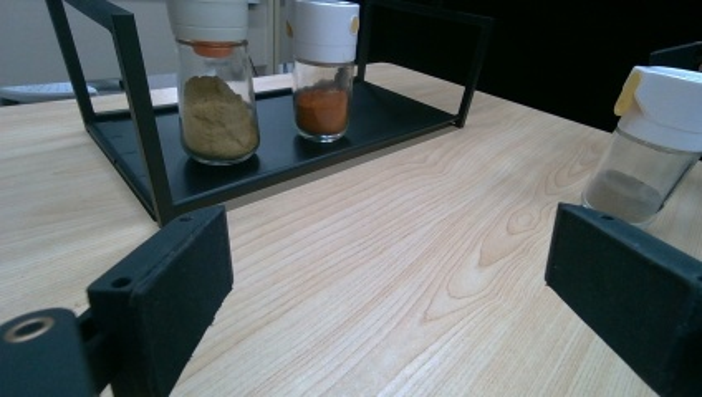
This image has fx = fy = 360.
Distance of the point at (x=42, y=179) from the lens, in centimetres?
About 31.3 centimetres.
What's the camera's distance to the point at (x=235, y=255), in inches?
About 10.4 inches.
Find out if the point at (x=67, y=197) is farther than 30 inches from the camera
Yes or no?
No.
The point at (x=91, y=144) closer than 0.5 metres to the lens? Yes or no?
Yes.
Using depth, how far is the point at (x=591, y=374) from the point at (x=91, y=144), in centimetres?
About 47.5 centimetres.
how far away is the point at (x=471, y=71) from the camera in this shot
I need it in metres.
About 0.506 metres.
